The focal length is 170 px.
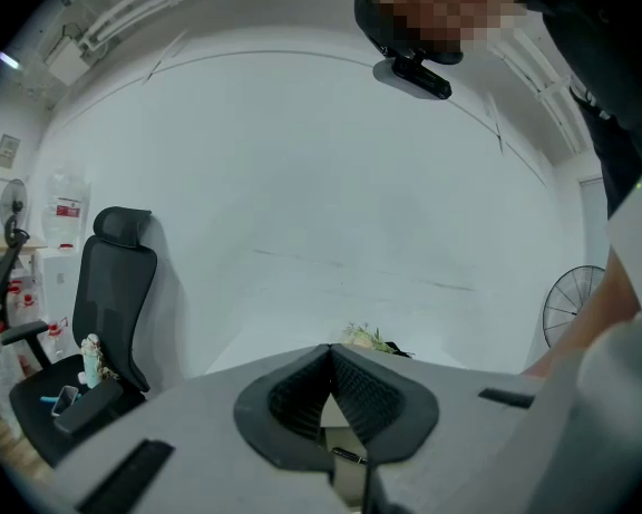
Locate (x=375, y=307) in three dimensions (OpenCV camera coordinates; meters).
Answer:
(0.213, 0.198, 0.625)

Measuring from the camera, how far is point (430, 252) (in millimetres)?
646

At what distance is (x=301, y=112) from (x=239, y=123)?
27.3 centimetres

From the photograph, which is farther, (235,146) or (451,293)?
(451,293)

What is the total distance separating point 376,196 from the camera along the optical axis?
0.63 m

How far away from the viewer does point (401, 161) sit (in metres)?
0.64

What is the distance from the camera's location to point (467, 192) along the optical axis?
66.7 cm

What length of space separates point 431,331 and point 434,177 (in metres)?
0.72

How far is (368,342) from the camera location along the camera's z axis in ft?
1.65

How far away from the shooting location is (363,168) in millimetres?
625

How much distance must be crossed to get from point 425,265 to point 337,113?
30.46 inches

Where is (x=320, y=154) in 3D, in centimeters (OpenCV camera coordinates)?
(-0.4, -40.8, 61.0)

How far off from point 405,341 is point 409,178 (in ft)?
2.34

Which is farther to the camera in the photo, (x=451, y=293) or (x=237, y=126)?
(x=451, y=293)

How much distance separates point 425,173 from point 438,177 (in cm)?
8.0

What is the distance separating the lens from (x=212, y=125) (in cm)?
56.6

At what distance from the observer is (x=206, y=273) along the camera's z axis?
22.69 inches

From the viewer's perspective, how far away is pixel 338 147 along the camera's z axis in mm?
615

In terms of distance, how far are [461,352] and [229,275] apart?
1.20 m

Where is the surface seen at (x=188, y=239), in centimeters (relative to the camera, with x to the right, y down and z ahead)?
(-52.3, -7.4, 56.9)

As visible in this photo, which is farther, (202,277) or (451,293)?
(451,293)
